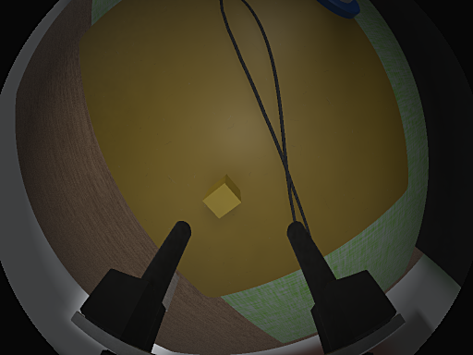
What's the forward offset of pixel (273, 104) from the fingertips along the tool axis in cm? Roughly is fine. 8
what correction lines the end effector up with pixel (289, 257)? horizontal and vertical
Answer in cm. Roughly is fine. Count right and down as positive. 7, 10
In gripper coordinates, how is the block offset from the fingertips in cm? Roughly is fine. Count right and down and forward as positive. -1, -1, 4
right of the claw: pixel (273, 104)? yes
Which way should you move, and how far in each direction, so you point directly at pixel (240, 37) in cm? Roughly is fine. Positive means right and down. 0, -18
By how much should the gripper move forward to bring its tips level with pixel (240, 37) in cm? Roughly is fine. 8
depth from camera for pixel (289, 257)
Answer in cm. Roughly is fine. 20
